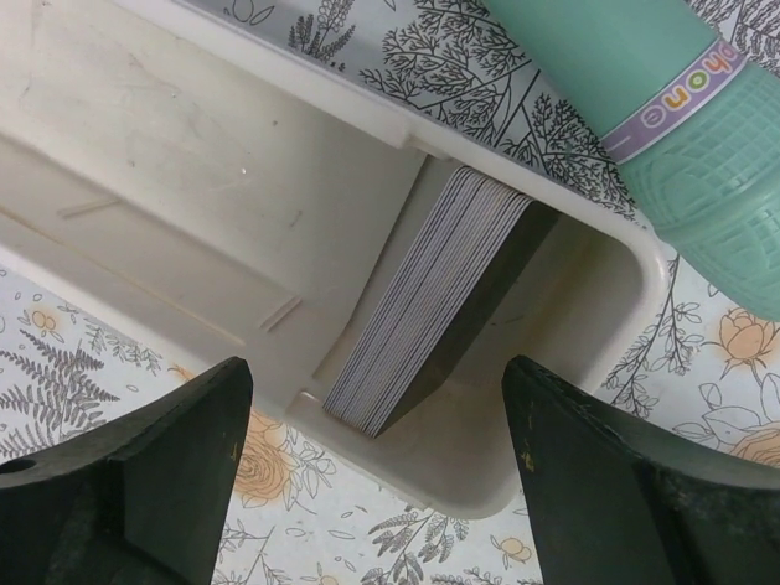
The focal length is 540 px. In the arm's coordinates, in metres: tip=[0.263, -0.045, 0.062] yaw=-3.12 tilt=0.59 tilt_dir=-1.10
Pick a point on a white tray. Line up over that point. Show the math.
White tray: at (175, 172)
Where the gripper would land: (380, 363)
Offset right in the image ≈ -0.096 m
Offset up in the image ≈ 0.045 m
Image right, in the arm's axes = (cos(yaw), sin(yaw)) = (cos(-3.12), sin(-3.12)) = (-1.000, -0.022)
Image up, in the arm's axes = (-sin(yaw), cos(yaw)) = (0.022, -1.000)
Move = offset right × image right + offset up × image up = -0.096 × (-1.000, -0.022) + 0.045 × (0.022, -1.000) = (0.097, -0.043) m
Target = tip + move = (0.263, -0.045) + (0.097, -0.043) = (0.360, -0.088) m
Length of the move = √(0.097² + (-0.043)²) = 0.106 m
Lined up already (within 0.02 m)? 0.106 ≥ 0.02, so no
